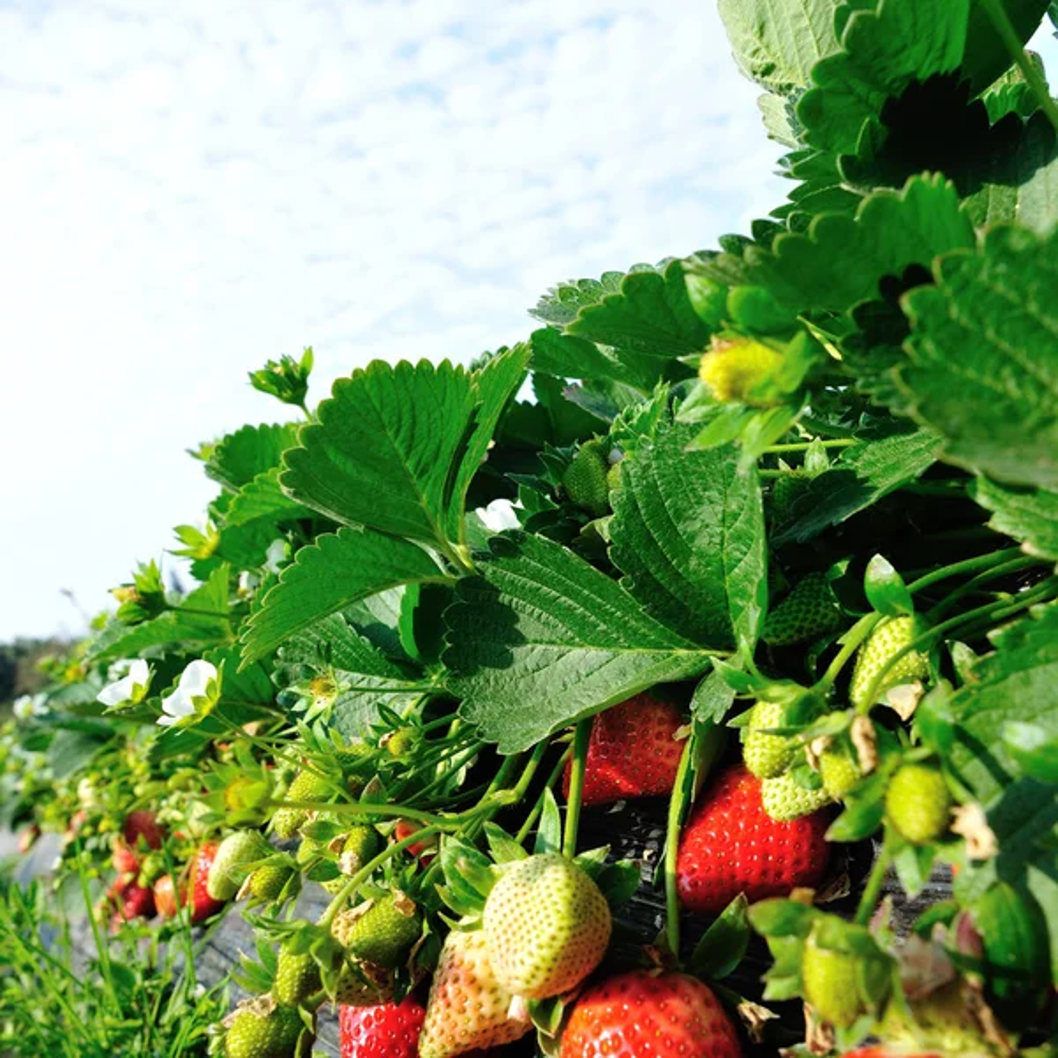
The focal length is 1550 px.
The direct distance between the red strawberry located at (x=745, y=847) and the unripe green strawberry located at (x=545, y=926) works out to 5.1 cm.
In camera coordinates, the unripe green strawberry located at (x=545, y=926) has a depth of 32.0 cm.
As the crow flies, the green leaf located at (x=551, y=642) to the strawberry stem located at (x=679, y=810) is 4.9 cm.
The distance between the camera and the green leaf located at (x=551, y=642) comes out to 36.6 cm.
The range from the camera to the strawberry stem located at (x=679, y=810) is 35.1 cm.
